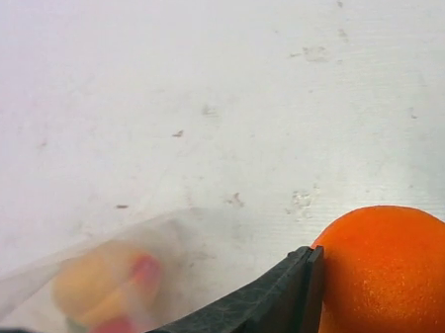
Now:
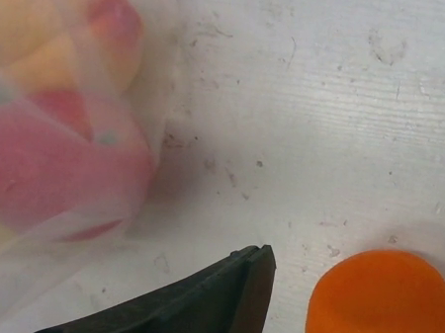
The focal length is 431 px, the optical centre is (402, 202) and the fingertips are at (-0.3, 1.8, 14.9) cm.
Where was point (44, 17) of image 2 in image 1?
[105, 282]
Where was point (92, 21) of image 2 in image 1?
[133, 276]
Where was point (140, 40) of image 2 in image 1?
[159, 275]
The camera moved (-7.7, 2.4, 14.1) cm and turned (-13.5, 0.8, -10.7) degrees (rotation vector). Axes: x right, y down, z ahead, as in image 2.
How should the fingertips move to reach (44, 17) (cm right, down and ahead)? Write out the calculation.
In image 1: (105, 282)
Lens distortion: small
Corrected for the turn = (105, 282) rotated by (13.5, -0.8, 10.7) degrees = (96, 123)
Parallax in y = 123 - 17 = 106 px
Pixels from centre = 123 - 202 = -79 px
Depth = (focal length · move down - pixels from centre · move ahead) / parallax = (431 · 2.4 - (-79) · 14.1) / 106 = (1034.4 - (-1113.9)) / 106 = 2148.3 / 106 = 20.3 cm
Right of the camera ≈ -17.2 cm
Down from the camera ≈ -8.9 cm
Offset = (right, down, depth) - fingertips = (-17.2, -8.9, 20.3) - (-0.3, 1.8, 14.9) = (-16.9, -10.7, 5.4) cm
Would closing now pinch that exact spot? no
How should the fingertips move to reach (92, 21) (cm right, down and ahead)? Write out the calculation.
In image 1: (133, 276)
Lens distortion: small
Corrected for the turn = (133, 276) rotated by (13.5, -0.8, 10.7) degrees = (125, 122)
Parallax in y = 122 - 21 = 101 px
Pixels from centre = 122 - 202 = -80 px
Depth = (focal length · move down - pixels from centre · move ahead) / parallax = (431 · 2.4 - (-80) · 14.1) / 101 = (1034.4 - (-1128)) / 101 = 2162.4 / 101 = 21.4 cm
Right of the camera ≈ -15.7 cm
Down from the camera ≈ -9.2 cm
Offset = (right, down, depth) - fingertips = (-15.7, -9.2, 21.4) - (-0.3, 1.8, 14.9) = (-15.4, -11.0, 6.5) cm
Would closing now pinch that exact spot? no
